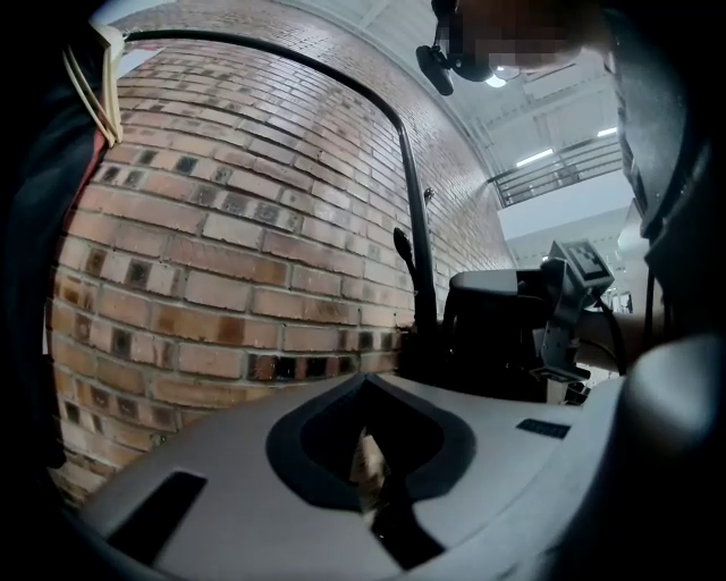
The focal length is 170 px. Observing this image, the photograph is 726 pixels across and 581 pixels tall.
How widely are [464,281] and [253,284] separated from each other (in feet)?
1.147

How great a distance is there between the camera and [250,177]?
303 mm

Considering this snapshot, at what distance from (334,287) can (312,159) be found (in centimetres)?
37.3

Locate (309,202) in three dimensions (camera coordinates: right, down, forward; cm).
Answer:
(-13.8, -21.6, 38.8)

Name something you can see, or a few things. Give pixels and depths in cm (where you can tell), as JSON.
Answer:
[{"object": "bag", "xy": [499, 330]}, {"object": "pole", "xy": [419, 262], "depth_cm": 22.0}]

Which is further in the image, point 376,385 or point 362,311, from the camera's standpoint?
point 362,311

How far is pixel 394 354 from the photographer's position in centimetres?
48.4

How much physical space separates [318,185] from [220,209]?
248mm

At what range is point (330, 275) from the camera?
399mm

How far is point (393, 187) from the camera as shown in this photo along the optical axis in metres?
0.610

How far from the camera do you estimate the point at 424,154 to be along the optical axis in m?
0.898

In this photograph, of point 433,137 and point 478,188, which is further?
point 478,188

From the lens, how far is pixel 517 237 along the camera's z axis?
2.408 metres

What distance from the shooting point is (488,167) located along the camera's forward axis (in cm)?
321.5

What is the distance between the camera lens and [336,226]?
42.7cm

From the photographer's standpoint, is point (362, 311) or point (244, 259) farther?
point (362, 311)

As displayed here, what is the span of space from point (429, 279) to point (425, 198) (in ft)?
0.561

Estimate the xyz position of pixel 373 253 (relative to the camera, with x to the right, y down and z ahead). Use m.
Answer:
(0.026, -0.105, 0.493)
